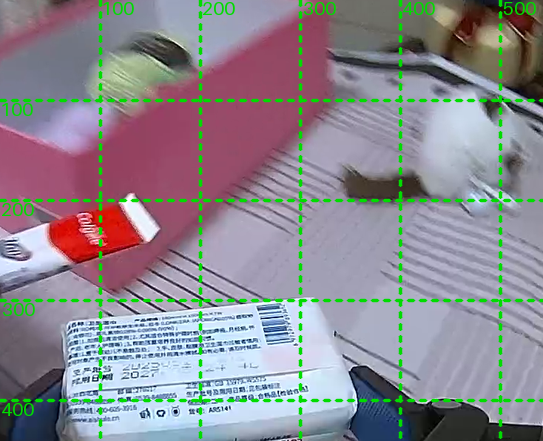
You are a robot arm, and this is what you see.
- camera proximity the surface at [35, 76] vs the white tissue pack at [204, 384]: the white tissue pack at [204, 384]
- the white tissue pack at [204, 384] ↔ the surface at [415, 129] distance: 40.7 cm
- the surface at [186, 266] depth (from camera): 35.8 cm
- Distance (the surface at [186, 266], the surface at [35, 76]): 23.9 cm
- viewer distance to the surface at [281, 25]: 39.2 cm
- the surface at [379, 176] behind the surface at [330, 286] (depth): 9.0 cm
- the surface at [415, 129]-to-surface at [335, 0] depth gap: 63.5 cm
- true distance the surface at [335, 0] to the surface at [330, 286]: 93.7 cm
